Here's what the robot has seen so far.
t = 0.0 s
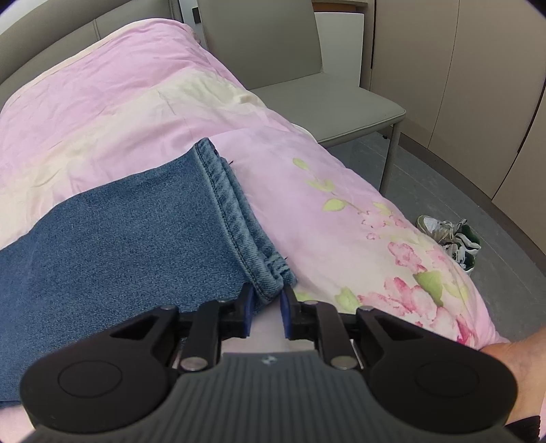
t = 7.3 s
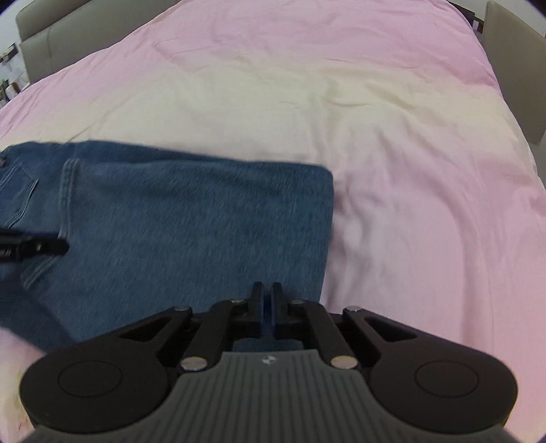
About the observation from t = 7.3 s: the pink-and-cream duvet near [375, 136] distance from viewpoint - 23.0 centimetres
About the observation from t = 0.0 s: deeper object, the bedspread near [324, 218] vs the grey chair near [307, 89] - the grey chair
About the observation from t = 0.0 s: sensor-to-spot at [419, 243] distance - 20.8 centimetres
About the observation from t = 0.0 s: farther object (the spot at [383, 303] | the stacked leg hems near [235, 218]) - the stacked leg hems near [235, 218]
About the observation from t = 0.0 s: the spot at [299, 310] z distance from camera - 9.6 centimetres
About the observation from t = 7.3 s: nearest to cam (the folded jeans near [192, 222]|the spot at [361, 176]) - the folded jeans near [192, 222]
